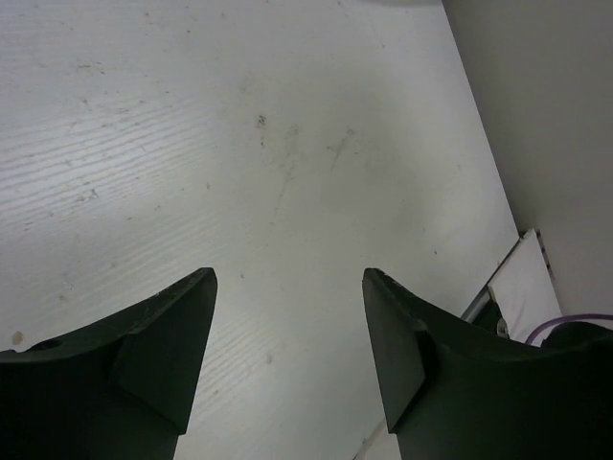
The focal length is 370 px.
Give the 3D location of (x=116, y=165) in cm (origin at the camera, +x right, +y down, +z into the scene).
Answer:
(-10.4, -4.0, 21.1)

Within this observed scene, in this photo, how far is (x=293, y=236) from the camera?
0.286 meters

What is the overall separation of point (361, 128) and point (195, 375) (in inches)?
11.39

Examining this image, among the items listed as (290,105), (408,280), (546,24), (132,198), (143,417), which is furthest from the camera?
(546,24)

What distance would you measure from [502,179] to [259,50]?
47.1 centimetres

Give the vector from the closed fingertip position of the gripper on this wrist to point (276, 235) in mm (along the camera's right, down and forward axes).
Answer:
(-12, -17, 127)

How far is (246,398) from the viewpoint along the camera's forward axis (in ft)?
0.803

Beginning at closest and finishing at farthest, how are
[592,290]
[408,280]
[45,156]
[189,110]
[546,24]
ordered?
[45,156] < [189,110] < [408,280] < [546,24] < [592,290]

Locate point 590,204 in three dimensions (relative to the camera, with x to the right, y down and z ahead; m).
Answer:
(0.417, -0.044, 0.529)

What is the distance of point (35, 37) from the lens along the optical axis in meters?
0.193

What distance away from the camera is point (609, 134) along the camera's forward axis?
1.583ft

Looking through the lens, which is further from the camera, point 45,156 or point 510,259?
point 510,259

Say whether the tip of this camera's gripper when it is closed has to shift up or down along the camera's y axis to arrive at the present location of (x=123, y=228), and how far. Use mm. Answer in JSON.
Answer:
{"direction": "up", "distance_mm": 20}

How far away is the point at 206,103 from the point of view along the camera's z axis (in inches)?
9.95

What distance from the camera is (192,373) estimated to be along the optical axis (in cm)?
12.1

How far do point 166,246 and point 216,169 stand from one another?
0.208 feet

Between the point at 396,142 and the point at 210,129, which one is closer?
the point at 210,129

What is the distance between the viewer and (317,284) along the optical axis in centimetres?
29.6

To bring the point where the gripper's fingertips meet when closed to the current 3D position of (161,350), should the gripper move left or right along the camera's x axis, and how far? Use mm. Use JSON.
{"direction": "left", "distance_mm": 31}

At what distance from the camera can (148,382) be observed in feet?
0.286

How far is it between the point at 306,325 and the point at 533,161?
47.2 cm

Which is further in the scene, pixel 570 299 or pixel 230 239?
pixel 570 299

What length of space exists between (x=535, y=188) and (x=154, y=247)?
571 mm

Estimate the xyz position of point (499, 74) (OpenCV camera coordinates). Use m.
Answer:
(0.290, -0.233, 0.536)

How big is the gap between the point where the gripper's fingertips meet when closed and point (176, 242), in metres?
0.106

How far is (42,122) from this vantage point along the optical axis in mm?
190

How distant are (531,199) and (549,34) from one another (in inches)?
9.09
